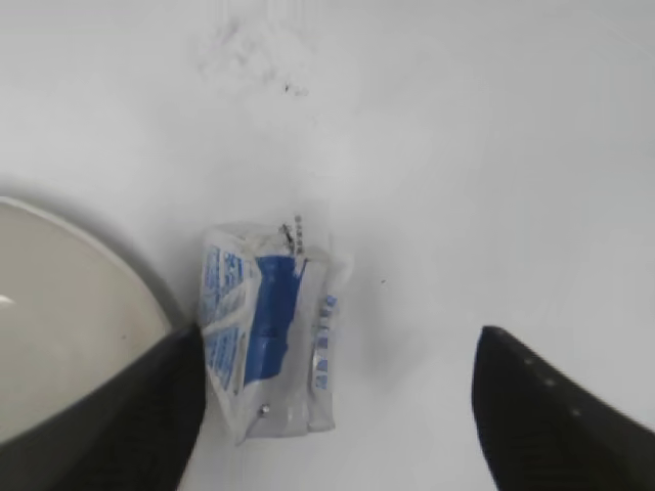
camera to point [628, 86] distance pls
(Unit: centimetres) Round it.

36 centimeters.

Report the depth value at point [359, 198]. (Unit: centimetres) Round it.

30 centimeters.

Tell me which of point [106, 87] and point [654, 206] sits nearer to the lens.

Point [106, 87].

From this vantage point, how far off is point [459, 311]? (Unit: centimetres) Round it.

33 centimeters.

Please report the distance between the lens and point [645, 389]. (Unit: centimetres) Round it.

40 centimeters.

